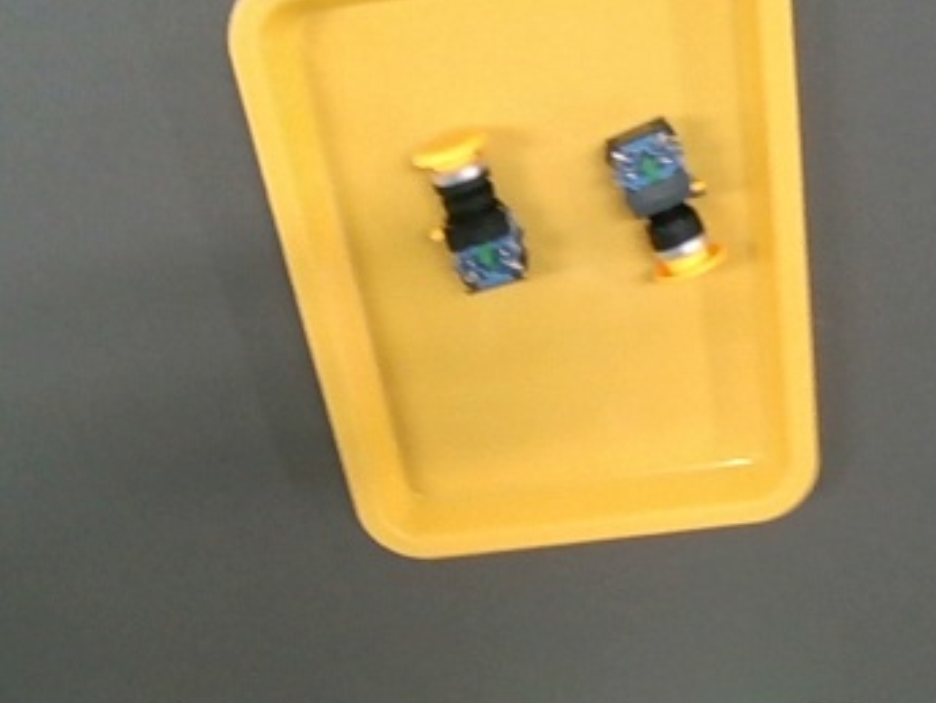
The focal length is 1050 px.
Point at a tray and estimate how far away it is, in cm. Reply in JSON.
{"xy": [571, 427], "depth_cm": 61.6}
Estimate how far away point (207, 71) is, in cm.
53.8
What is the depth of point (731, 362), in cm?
59.4
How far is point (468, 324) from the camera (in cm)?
58.9
